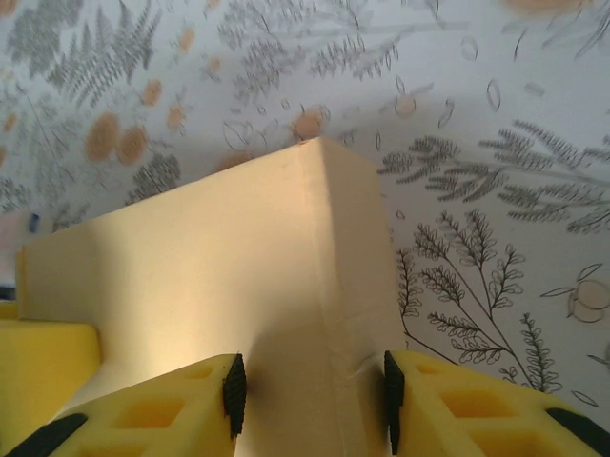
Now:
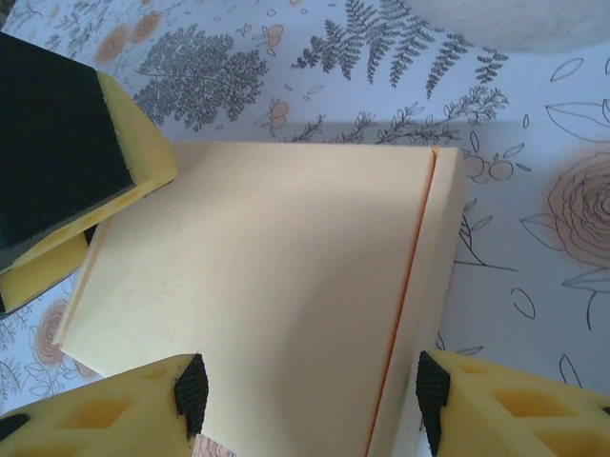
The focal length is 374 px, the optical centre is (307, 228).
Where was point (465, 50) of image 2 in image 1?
out of view
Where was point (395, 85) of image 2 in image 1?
out of view
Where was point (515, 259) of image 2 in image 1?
[469, 17]
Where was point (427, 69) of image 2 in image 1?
out of view
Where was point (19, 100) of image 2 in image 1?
out of view
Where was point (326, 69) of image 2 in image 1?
out of view
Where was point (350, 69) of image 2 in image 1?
out of view
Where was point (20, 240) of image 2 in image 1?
moved
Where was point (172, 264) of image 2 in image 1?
moved
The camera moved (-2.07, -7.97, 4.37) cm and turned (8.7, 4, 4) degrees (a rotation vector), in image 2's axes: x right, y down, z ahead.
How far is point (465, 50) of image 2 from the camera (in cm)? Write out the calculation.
Match in image 1: out of view, so can't triangulate
Depth ≈ 16.2 cm
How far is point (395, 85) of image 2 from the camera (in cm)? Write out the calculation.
Match in image 1: out of view, so can't triangulate
Depth ≈ 17.4 cm
